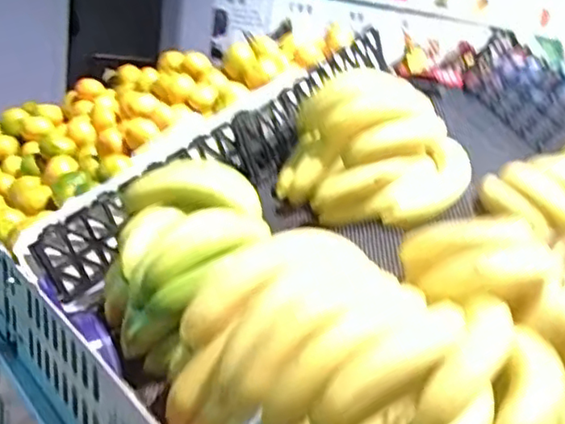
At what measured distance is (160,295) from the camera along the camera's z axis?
632 mm

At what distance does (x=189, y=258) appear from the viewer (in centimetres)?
63.7

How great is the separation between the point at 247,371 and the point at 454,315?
0.535 feet

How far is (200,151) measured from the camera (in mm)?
917

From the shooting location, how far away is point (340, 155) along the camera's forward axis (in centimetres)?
82.6

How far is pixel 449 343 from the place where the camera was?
1.440 ft

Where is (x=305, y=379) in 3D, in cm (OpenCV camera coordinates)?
(1.7, 12.2, 45.0)

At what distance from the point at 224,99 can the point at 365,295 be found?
0.574m

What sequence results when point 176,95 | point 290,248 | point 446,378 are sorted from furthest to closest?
point 176,95
point 290,248
point 446,378

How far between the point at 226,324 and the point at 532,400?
0.247 m

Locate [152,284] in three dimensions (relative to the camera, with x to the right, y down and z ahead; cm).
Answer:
(-13.6, 7.6, 64.1)

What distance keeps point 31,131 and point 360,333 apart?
0.790m

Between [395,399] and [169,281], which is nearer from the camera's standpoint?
[395,399]

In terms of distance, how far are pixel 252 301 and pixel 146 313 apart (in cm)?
18.0

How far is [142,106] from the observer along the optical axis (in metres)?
0.964

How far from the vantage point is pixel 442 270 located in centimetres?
53.8

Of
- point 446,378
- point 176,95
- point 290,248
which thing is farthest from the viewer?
point 176,95

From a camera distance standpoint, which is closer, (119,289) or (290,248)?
(290,248)

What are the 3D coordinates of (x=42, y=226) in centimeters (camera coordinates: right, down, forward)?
(-30.5, 1.8, 77.2)

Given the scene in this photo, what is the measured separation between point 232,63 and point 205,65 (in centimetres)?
5.3

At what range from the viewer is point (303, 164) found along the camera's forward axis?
0.868 meters

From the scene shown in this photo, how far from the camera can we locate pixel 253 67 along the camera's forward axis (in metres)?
1.024

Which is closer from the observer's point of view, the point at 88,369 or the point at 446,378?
the point at 446,378
